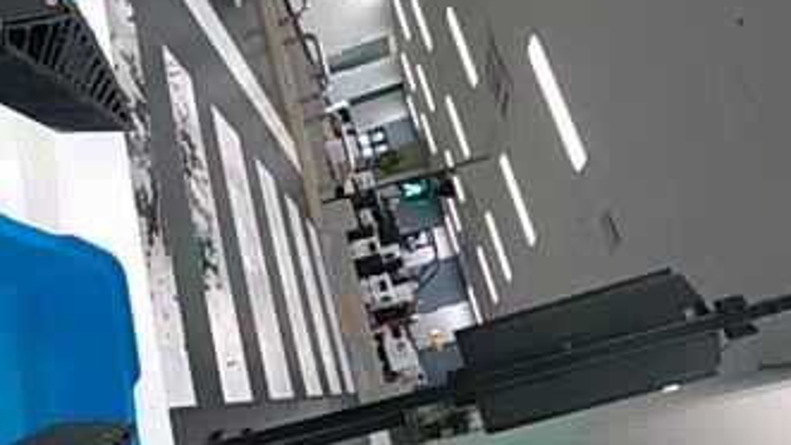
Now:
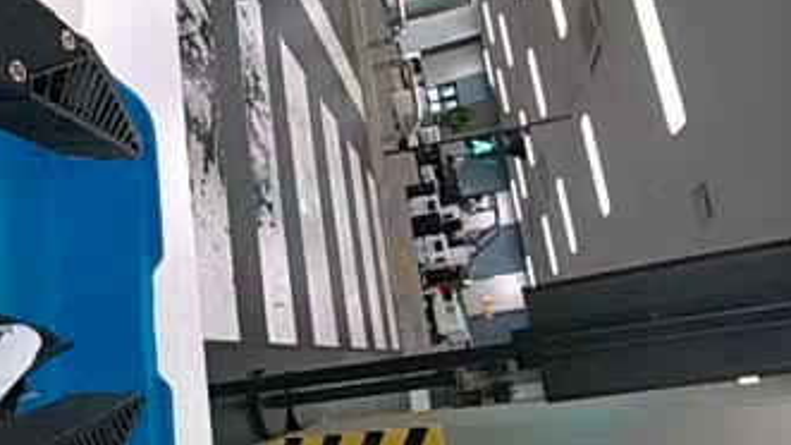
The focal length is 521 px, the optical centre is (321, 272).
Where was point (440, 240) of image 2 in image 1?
[384, 279]
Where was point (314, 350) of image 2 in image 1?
[270, 404]
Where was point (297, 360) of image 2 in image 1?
[254, 416]
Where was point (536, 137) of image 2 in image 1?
[463, 176]
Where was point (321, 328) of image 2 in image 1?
[275, 381]
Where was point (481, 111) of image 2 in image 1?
[410, 153]
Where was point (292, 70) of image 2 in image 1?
[226, 134]
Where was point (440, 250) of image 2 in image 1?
[385, 288]
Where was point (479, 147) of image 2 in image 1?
[410, 190]
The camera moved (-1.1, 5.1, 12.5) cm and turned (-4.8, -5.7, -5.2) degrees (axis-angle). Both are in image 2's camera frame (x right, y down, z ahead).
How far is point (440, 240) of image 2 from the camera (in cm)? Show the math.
In image 1: (384, 279)
Lens distortion: small
Corrected for the turn = (384, 279) rotated by (4.8, 5.7, 5.2) degrees = (439, 243)
Parallax in y = 243 - 240 = 3 px, too small to triangulate
Depth ≈ 803.1 cm
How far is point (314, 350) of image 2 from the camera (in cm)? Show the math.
In image 1: (270, 404)
Lens distortion: small
Corrected for the turn = (270, 404) rotated by (4.8, 5.7, 5.2) degrees = (313, 355)
Parallax in y = 355 - 350 = 5 px, too small to triangulate
Depth ≈ 329.3 cm
